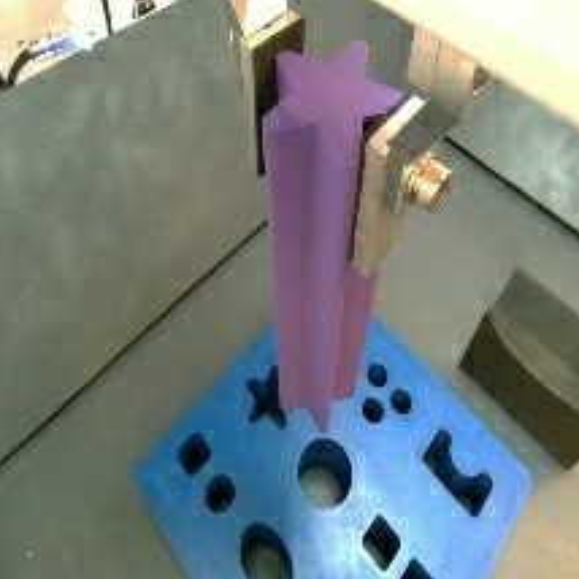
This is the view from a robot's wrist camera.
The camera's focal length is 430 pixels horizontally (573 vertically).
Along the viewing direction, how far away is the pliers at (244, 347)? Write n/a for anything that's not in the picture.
n/a
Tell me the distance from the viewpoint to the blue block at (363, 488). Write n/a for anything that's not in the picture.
0.331 metres.
